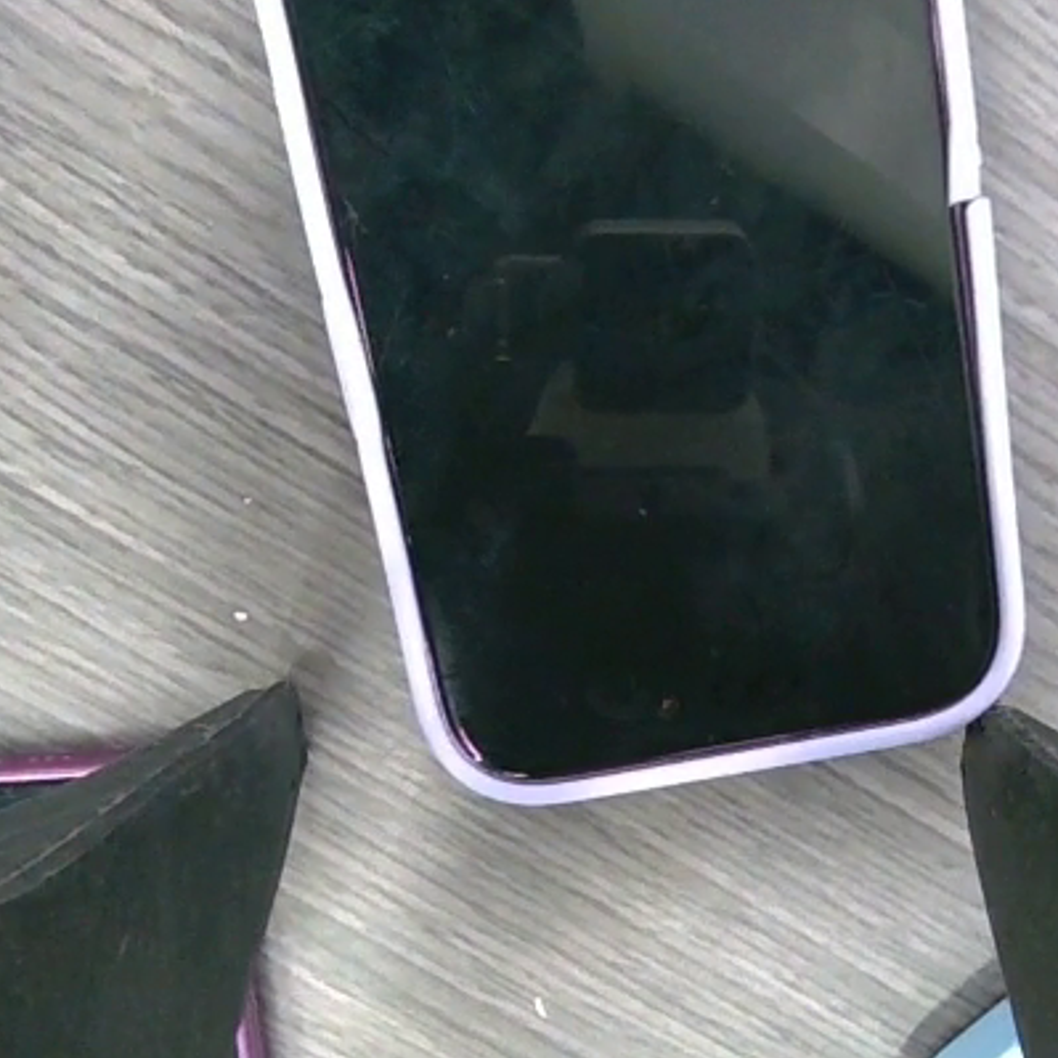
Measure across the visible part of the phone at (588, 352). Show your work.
True span: about 7.6 cm
Edge pixels: (344, 384), (999, 299)
Span in the image = sqrt((999 - 344)^2 + (384 - 299)^2) = 660 px
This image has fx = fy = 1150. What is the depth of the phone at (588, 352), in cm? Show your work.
Distance from the camera = focal length * true span / span in the image = 1150 * 7.6 / 660 = 13.2 cm
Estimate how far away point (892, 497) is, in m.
0.138
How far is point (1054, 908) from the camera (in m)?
0.114
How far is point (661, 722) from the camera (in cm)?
14.2
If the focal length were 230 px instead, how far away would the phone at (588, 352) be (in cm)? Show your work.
Distance from the camera = focal length * true span / span in the image = 230 * 7.6 / 660 = 2.6 cm
